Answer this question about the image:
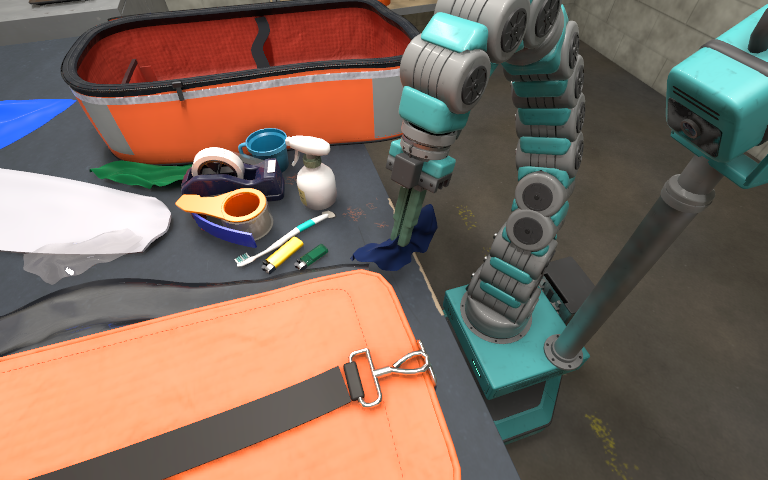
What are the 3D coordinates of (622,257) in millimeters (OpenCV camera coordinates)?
(401, 29, 661)

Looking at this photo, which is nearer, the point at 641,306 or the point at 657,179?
the point at 641,306

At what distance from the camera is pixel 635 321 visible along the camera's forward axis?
5.034 feet

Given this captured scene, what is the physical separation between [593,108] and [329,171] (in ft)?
7.89

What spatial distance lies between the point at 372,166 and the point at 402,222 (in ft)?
0.97

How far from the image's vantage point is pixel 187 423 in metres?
0.31

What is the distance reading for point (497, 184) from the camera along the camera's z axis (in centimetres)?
205.6

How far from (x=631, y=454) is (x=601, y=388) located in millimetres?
207

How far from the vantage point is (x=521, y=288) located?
33.37 inches

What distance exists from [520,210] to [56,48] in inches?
57.67

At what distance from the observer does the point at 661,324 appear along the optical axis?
1525 mm

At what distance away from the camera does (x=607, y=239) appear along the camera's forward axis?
1.81 m

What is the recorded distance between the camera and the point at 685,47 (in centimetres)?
239.5

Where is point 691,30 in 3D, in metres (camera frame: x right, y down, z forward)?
(1.830, -1.247, 2.339)

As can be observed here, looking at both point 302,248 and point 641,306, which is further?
point 641,306

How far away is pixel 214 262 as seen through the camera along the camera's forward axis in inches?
26.55

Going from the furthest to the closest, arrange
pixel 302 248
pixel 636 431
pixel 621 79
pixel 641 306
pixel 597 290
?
pixel 621 79 > pixel 641 306 > pixel 636 431 > pixel 597 290 > pixel 302 248

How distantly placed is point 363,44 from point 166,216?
712 mm

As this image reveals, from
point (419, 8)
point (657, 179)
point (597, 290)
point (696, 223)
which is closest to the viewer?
point (597, 290)

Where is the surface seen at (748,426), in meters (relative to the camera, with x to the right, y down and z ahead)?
(1.191, 0.609, 1.284)

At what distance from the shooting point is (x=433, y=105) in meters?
0.44

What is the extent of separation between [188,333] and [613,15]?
11.489ft

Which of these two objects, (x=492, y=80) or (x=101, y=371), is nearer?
(x=101, y=371)
